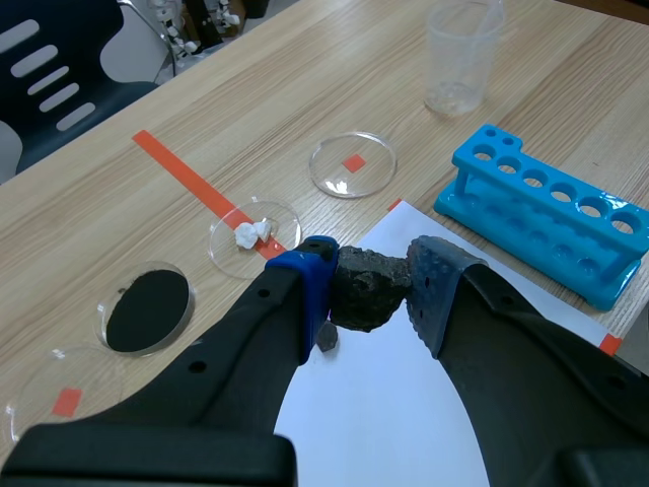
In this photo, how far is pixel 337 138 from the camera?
0.437m

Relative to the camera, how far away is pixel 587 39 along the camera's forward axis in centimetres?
48.4

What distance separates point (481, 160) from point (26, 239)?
0.445 m

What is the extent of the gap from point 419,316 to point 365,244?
24.1 centimetres

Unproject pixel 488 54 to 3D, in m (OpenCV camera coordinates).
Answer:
(0.155, -0.190, 0.382)

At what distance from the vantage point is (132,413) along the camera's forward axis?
61 mm

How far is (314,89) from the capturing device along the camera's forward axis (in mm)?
489

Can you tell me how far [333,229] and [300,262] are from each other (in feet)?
0.886

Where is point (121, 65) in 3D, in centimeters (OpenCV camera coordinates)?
(-79.4, -71.2, 151.5)

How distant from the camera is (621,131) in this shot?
0.398 m

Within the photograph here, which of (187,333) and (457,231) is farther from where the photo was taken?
(457,231)

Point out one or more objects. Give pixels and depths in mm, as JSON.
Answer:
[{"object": "dark mineral", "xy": [364, 298], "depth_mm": 117}, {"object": "black streak plate", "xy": [148, 309], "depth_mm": 343}]

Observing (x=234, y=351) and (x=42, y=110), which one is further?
(x=42, y=110)

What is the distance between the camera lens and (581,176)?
0.373 meters

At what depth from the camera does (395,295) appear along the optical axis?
0.117 m

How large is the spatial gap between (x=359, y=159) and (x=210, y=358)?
36.8 cm

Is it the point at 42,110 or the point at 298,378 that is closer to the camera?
the point at 298,378

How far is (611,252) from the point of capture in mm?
308
